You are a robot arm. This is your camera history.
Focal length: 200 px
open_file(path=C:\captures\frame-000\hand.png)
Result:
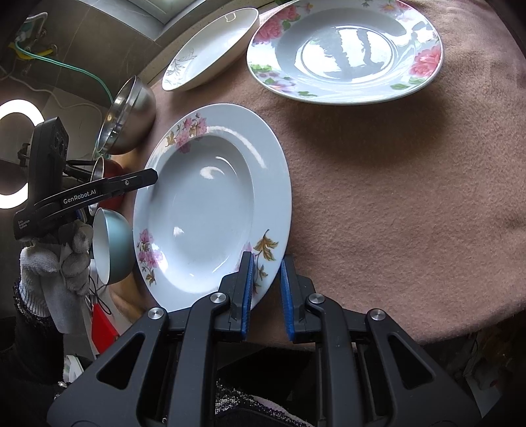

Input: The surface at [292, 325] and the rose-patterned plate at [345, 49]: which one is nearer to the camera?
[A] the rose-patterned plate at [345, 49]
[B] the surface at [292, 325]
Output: B
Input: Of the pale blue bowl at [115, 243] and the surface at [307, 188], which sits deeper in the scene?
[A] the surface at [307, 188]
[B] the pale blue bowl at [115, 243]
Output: B
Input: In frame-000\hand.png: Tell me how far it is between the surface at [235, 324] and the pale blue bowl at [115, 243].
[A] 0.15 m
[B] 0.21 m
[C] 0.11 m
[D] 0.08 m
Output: B
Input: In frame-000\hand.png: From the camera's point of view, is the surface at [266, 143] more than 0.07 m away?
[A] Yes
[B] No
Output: A
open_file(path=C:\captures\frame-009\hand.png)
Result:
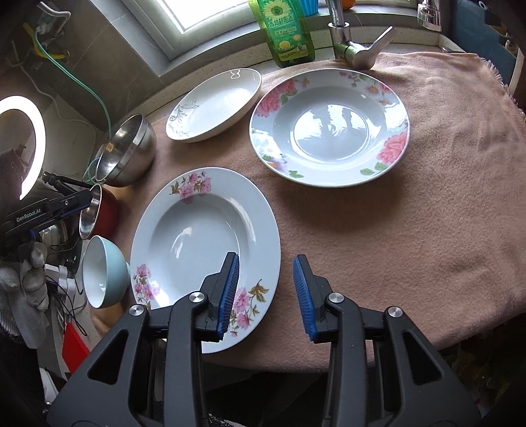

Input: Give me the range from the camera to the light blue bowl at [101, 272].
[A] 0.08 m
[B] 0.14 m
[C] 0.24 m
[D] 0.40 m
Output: C
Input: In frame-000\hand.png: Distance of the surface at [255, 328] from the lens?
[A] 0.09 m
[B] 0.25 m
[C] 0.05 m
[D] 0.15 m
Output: D
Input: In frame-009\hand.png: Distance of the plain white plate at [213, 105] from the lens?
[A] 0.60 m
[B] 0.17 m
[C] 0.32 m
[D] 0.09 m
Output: C
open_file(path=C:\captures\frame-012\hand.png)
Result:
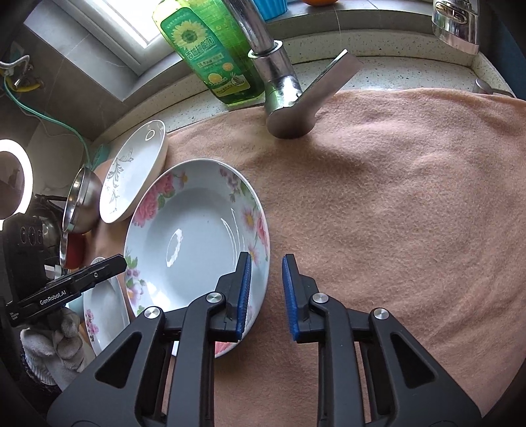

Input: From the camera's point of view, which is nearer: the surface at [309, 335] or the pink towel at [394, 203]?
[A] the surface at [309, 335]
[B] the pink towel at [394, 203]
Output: A
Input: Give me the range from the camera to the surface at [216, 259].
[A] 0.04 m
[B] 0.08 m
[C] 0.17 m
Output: C
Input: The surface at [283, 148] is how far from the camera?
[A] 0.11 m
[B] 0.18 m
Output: B
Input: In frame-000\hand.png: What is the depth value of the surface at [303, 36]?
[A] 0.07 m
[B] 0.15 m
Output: B
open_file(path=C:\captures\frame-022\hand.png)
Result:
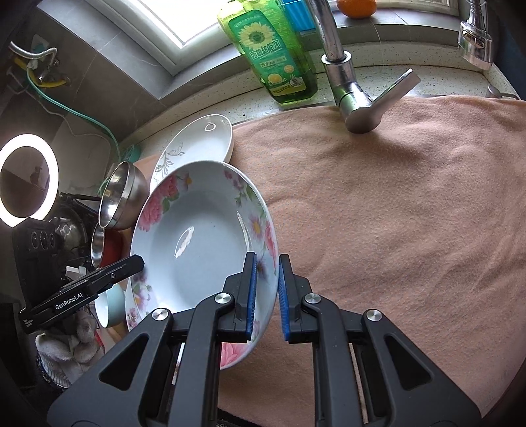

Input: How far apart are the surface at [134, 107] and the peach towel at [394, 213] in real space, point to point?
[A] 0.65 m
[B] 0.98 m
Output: A
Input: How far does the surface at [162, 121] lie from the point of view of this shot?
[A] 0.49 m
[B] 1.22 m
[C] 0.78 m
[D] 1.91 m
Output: A
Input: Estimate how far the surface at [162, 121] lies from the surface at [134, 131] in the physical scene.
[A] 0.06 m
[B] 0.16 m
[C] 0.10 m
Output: B
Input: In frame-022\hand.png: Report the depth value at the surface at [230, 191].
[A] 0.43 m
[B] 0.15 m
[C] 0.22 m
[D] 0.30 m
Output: B
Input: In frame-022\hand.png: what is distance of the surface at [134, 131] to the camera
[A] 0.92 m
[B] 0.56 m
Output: B
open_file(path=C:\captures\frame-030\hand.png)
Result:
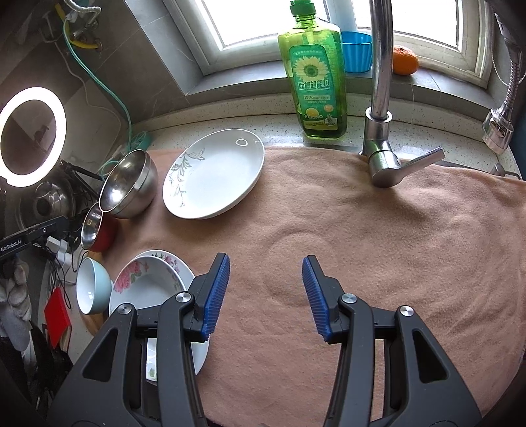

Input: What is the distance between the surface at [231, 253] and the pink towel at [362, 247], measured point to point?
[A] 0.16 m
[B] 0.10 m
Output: A
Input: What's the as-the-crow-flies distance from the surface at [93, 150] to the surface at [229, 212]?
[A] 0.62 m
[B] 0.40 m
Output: A
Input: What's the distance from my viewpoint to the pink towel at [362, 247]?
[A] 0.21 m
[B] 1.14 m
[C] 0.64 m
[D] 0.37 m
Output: A
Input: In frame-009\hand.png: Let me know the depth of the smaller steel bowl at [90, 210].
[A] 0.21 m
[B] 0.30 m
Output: B
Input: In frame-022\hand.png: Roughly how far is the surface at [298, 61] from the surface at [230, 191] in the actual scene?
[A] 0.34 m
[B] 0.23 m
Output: B
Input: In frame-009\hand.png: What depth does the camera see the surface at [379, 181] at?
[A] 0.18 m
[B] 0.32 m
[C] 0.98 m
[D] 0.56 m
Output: A
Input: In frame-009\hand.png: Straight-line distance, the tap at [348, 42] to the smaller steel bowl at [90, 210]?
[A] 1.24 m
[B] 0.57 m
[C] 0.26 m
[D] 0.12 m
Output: B
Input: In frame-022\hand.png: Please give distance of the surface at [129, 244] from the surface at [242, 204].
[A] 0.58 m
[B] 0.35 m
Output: B
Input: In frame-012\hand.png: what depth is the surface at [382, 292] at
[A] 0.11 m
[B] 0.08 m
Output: A
